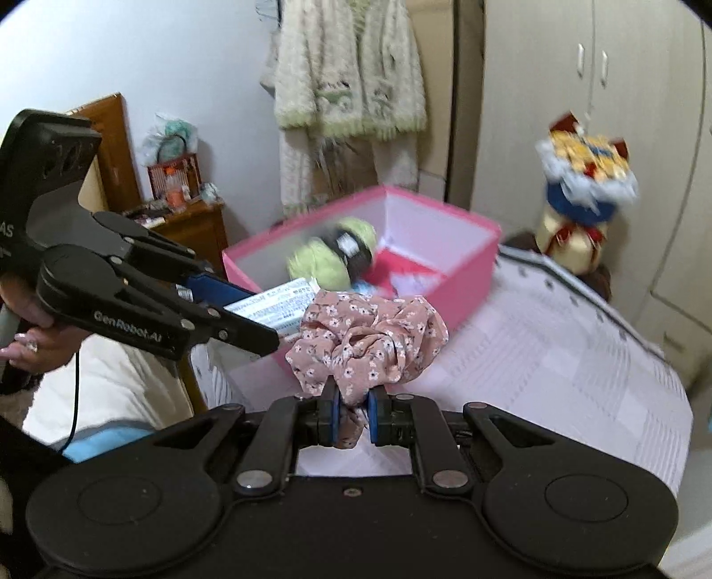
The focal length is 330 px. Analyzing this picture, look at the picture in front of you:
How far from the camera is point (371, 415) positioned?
0.353 ft

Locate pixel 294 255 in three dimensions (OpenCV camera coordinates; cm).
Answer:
(-7.6, -7.0, 43.5)

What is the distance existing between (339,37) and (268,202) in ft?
3.438

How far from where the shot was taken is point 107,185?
1092 millimetres

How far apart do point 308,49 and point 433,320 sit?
3.440ft

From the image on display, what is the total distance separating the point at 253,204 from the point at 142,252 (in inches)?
63.87

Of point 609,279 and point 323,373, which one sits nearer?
point 323,373

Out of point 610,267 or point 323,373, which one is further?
point 610,267

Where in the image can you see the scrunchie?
[370,343]

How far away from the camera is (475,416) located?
83 mm

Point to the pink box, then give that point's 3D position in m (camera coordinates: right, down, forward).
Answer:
[467, 276], at (0.131, -0.036, 0.359)

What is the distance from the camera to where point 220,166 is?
143.7cm

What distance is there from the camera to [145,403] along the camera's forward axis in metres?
0.646

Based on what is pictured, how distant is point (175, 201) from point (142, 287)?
119.9cm

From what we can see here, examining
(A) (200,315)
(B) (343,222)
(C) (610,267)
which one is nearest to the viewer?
(A) (200,315)

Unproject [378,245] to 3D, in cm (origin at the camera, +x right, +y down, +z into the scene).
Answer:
(4.6, -10.8, 55.8)

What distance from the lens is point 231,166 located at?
147.2 centimetres

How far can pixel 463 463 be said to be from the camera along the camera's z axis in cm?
6.2

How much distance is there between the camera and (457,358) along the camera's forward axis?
38.5cm
